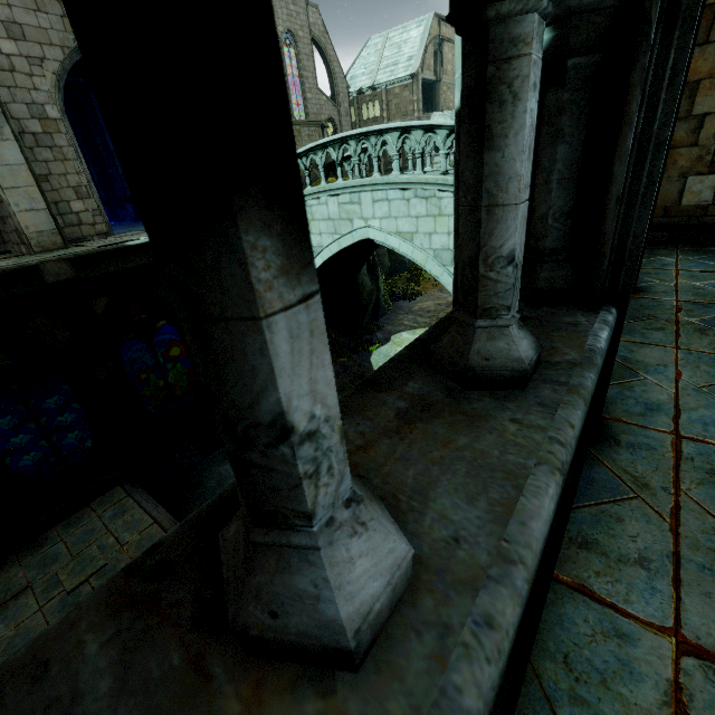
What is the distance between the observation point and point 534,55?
92cm

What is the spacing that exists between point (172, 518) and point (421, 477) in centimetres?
1028

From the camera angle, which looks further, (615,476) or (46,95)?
(46,95)

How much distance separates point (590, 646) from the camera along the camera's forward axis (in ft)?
4.50

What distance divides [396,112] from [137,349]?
3950 centimetres

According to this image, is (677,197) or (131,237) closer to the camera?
(677,197)

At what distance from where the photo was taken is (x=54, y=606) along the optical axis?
7348 mm

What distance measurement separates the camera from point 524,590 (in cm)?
72

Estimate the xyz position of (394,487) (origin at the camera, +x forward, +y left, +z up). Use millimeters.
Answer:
(939, -98, -342)

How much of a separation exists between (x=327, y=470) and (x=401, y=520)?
1.27 ft

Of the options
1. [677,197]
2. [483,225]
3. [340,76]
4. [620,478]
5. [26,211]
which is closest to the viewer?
[483,225]

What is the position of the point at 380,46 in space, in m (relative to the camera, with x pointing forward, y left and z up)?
(44.09, -2.82, 38.38)

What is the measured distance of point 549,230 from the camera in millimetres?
1824

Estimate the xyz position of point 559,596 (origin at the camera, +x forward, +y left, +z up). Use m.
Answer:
(1.54, -0.87, -1.03)

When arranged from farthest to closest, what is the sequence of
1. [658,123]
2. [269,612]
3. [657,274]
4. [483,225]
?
[657,274]
[658,123]
[483,225]
[269,612]

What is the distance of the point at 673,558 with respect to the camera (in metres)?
1.62

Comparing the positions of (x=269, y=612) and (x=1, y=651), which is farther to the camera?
(x=1, y=651)

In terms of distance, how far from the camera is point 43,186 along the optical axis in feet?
32.5

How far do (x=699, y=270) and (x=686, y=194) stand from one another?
90.3 inches

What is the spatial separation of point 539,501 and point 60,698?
1007 mm

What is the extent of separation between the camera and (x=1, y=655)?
664 cm

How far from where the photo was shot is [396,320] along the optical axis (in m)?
18.8

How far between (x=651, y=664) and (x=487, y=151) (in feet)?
6.13
